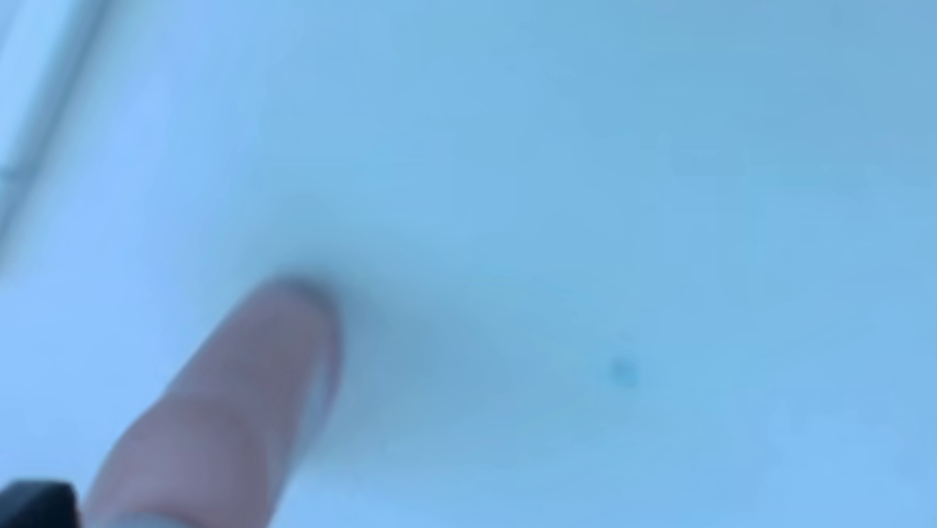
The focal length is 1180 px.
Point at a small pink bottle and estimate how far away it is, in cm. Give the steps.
Pixel: (180, 505)
Opposite edges: (111, 451), (268, 525)
Size in the image = √((268 − 111)² + (525 − 451)²) = 174 px
Real size ≈ 3.2 cm
Depth = focal length × real size ÷ size in the image = 1180 × 3.2 ÷ 174 = 21.7 cm
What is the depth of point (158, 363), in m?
0.30
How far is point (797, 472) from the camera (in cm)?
31.1
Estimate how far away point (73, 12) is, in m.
0.27
